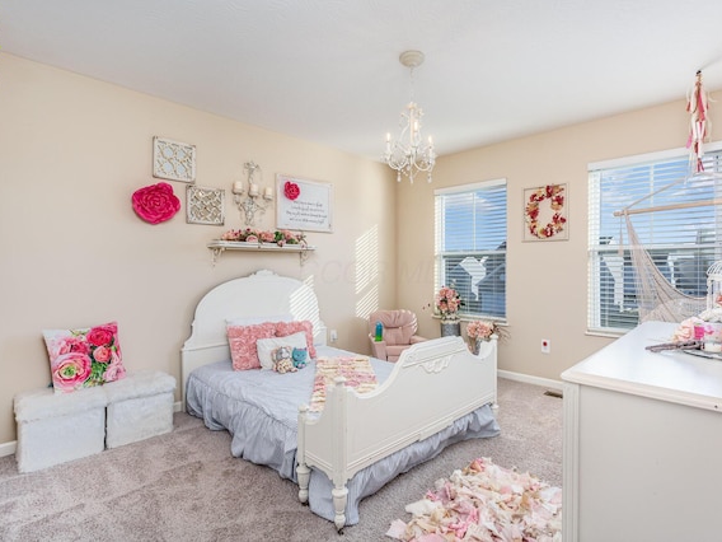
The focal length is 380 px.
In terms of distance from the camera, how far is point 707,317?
1.36m

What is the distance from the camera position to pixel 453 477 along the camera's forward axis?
2.21 m

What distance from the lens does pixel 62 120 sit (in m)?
2.83

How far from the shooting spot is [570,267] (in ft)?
12.1

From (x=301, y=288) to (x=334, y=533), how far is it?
2.53 m

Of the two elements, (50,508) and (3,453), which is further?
(3,453)

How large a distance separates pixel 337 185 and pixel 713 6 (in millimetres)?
3408

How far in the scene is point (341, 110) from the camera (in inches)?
133

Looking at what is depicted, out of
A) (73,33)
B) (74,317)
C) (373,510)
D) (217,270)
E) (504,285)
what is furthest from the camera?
(504,285)

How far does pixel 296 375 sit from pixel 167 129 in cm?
233

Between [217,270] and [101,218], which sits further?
[217,270]

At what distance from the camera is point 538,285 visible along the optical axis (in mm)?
3937

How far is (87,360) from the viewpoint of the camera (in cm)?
275

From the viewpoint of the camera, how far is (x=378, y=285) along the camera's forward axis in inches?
198

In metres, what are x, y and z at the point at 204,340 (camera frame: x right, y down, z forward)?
(-1.38, 0.61, 3.42)

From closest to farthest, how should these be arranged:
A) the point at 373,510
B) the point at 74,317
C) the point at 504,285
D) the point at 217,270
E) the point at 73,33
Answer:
the point at 373,510 → the point at 73,33 → the point at 74,317 → the point at 217,270 → the point at 504,285

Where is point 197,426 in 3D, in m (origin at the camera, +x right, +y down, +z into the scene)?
(-1.28, 1.22, 3.05)

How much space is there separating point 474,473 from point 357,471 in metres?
0.80

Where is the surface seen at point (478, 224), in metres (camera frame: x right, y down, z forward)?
(1.42, -0.56, 4.51)

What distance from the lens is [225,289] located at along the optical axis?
3.56 meters

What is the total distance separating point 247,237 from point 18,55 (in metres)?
1.91

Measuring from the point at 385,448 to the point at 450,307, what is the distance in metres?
2.59
